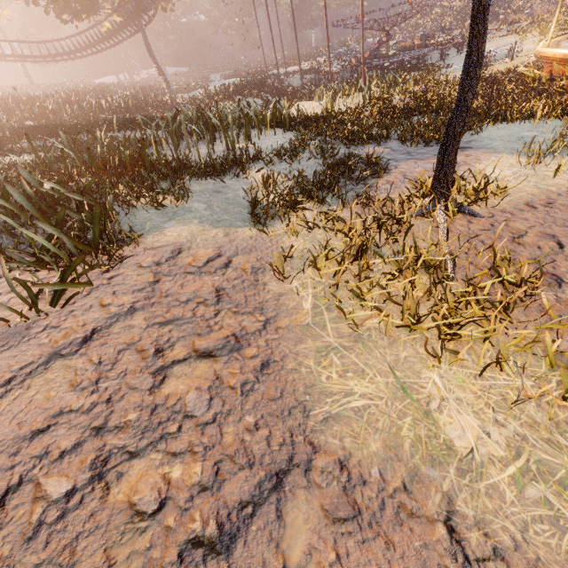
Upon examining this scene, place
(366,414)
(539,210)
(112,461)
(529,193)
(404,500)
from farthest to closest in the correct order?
(529,193) > (539,210) > (366,414) > (112,461) > (404,500)

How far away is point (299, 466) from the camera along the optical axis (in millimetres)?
1790

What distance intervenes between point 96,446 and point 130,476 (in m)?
0.33

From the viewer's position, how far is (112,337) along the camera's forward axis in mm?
2625

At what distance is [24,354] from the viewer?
2.44 m

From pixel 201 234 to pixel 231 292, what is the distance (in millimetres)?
1550

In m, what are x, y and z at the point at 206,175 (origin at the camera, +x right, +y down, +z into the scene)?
(-1.80, -2.52, 6.59)

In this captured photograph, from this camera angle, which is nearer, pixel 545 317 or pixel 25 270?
pixel 545 317

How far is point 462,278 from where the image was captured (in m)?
3.28

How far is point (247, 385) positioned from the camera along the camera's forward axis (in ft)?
7.42

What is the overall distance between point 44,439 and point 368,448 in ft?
6.98

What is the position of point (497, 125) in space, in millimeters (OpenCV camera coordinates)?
(5258, -3903, 6996)

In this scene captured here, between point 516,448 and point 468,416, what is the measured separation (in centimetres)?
30

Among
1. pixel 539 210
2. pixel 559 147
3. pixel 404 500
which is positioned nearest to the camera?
pixel 404 500

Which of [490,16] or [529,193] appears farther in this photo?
[490,16]

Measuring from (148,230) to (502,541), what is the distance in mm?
4933

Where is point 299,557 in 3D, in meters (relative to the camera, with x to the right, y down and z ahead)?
(0.08, 1.38, 1.44)

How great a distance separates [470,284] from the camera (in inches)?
121

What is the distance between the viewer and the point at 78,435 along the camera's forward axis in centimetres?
188

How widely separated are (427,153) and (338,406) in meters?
6.34

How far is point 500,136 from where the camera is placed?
20.6 feet

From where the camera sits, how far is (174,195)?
5352 mm

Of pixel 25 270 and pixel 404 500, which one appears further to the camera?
pixel 25 270
